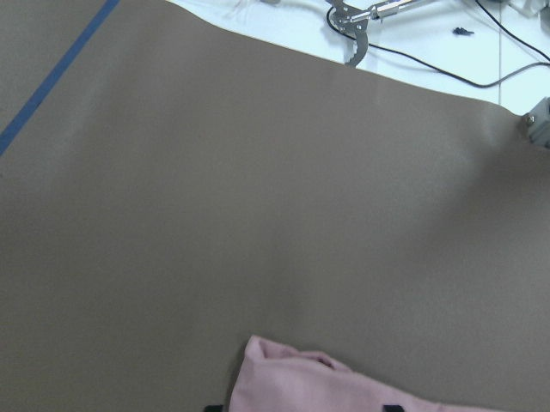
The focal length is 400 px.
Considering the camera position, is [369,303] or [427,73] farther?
[427,73]

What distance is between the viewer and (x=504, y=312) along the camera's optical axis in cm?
25.7

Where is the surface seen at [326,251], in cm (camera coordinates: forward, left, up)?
(26.2, -3.4, -2.8)

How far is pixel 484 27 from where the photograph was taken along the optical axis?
56.1 cm

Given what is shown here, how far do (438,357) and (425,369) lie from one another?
1.2cm

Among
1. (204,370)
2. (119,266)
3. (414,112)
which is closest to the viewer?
(204,370)

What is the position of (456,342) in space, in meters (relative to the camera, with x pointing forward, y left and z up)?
(0.245, -0.111, -0.082)

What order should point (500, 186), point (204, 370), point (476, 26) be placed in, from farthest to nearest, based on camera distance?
point (476, 26), point (500, 186), point (204, 370)

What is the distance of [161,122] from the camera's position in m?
0.294

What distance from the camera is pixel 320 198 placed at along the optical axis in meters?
0.280

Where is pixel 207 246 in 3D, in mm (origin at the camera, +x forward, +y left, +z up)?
(254, 43, -24)

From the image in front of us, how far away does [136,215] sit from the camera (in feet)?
0.848

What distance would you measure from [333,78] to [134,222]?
198mm

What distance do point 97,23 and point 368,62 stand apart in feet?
1.025

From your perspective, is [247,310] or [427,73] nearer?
[247,310]

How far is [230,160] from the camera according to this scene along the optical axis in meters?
0.286

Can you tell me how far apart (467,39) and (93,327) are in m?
0.568

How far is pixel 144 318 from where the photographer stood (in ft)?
0.755

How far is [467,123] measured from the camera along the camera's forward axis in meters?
0.328

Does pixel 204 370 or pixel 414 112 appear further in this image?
pixel 414 112

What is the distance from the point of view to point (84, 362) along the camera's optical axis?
216 mm

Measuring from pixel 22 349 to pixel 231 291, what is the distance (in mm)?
116

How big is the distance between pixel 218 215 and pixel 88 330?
0.333ft
